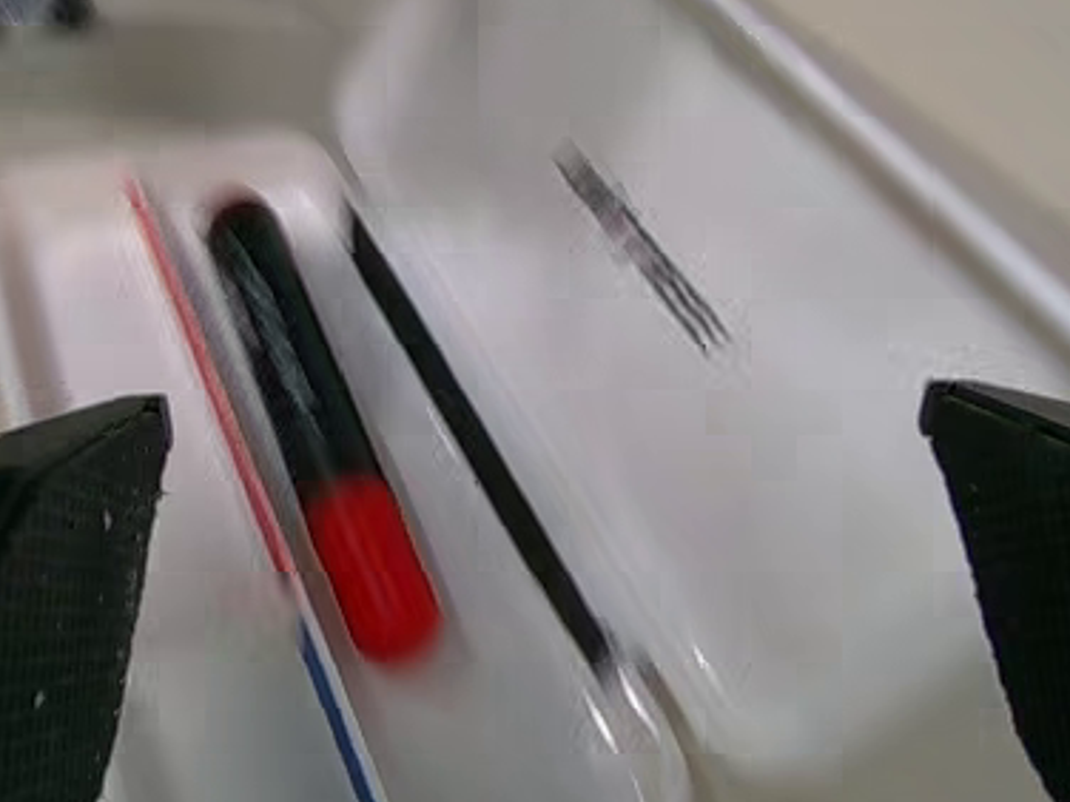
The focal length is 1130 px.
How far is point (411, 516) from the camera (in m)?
0.232
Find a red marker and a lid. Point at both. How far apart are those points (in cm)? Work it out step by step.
Red marker: pixel (368, 555), depth ≈ 20.8 cm
Lid: pixel (690, 280), depth ≈ 20.3 cm
Offset across the image ≈ 7.7 cm
Depth offset = 20.8 - 20.3 = 0.5 cm
Distance = sqrt(offset across the image^2 + depth offset^2) = sqrt(7.7^2 + 0.5^2) = 7.7 cm
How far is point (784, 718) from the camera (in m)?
0.177
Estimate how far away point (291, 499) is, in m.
0.226
